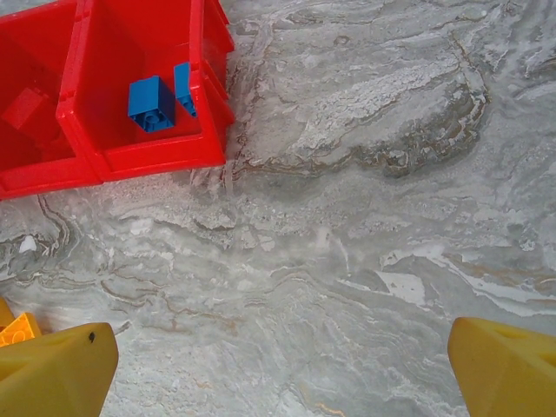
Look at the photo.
the orange lego seen at column 17, row 330 camera depth (cm): 29.2
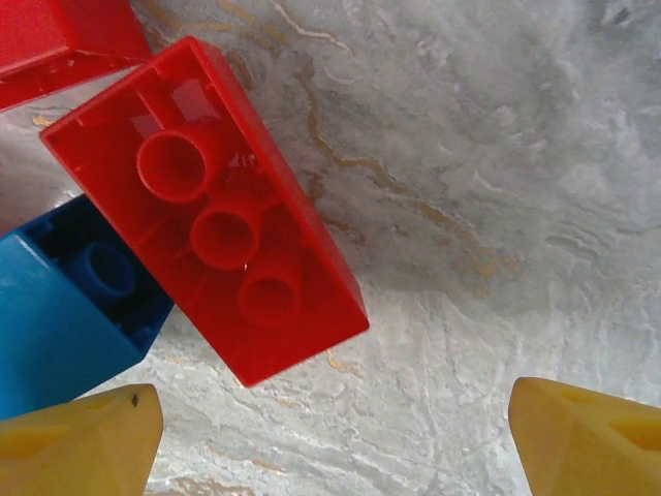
the blue neighbour seen at column 58, row 309 camera depth (cm): 7.0
